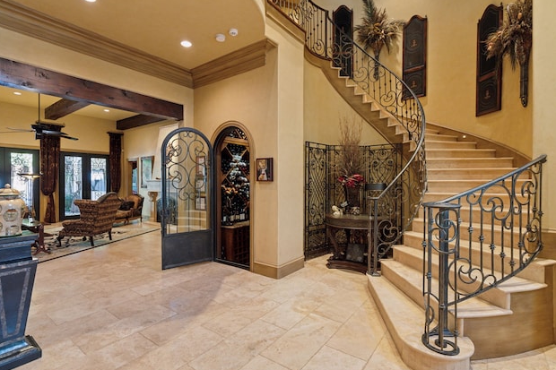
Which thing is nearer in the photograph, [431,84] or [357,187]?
[357,187]

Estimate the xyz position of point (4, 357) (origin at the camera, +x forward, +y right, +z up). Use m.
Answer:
(1.99, -2.07, -1.30)

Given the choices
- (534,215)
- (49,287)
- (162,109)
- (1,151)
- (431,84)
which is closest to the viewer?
(534,215)

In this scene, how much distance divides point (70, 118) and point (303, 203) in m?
9.04

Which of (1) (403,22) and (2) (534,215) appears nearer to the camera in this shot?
(2) (534,215)

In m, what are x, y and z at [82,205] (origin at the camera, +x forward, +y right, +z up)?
(5.81, -4.31, -0.46)

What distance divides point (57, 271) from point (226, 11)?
4585mm

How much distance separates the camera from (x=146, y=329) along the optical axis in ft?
8.21

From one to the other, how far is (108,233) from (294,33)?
20.2 ft

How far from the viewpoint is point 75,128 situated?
902 centimetres

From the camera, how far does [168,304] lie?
3.02 meters

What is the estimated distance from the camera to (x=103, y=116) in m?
9.30

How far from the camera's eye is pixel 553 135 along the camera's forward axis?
2.26m

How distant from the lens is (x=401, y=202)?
483 cm

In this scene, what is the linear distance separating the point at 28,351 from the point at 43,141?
28.5ft

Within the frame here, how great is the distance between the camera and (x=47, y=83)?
341 cm

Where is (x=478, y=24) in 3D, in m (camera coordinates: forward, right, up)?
(5.27, 4.05, 3.24)

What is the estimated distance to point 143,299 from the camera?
314 cm

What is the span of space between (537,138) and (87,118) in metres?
11.5

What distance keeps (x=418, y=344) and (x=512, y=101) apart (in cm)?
479

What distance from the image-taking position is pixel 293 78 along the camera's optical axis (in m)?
4.09

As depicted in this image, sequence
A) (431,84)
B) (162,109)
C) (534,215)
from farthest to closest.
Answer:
1. (431,84)
2. (162,109)
3. (534,215)

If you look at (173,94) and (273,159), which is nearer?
(273,159)
